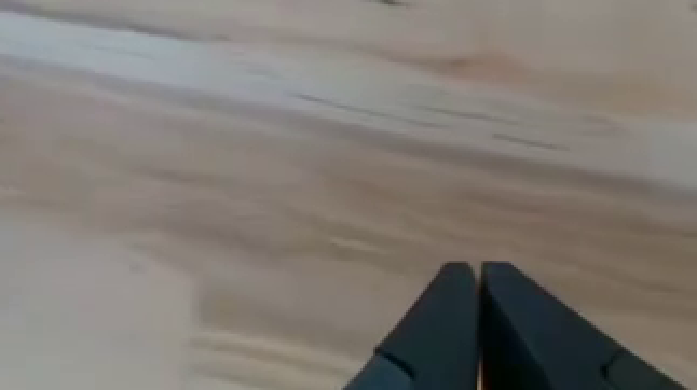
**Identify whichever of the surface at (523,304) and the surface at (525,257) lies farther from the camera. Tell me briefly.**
The surface at (525,257) is deeper.

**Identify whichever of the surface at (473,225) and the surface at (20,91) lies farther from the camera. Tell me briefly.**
The surface at (20,91) is deeper.

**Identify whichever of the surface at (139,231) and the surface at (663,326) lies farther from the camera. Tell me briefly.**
The surface at (139,231) is deeper.

